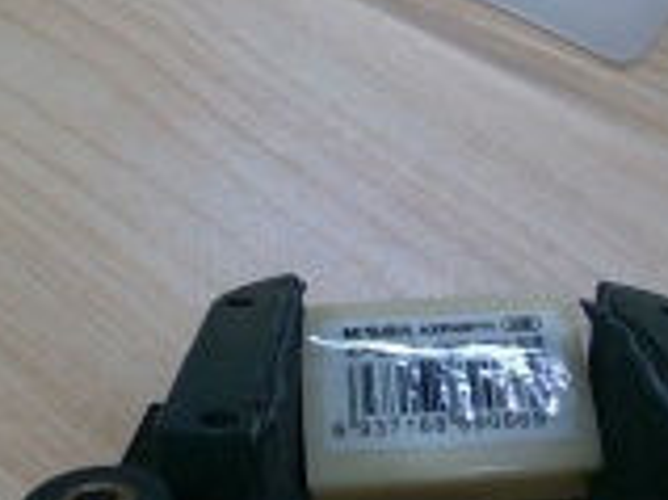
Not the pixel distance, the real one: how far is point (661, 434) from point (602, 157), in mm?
65 millimetres
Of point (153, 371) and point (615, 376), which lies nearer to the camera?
point (615, 376)
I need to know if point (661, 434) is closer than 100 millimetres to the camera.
yes
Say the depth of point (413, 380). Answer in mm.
90 millimetres
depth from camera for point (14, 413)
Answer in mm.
114 millimetres
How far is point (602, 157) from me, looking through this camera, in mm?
132 millimetres
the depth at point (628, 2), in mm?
149 millimetres
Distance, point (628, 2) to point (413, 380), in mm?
89 millimetres
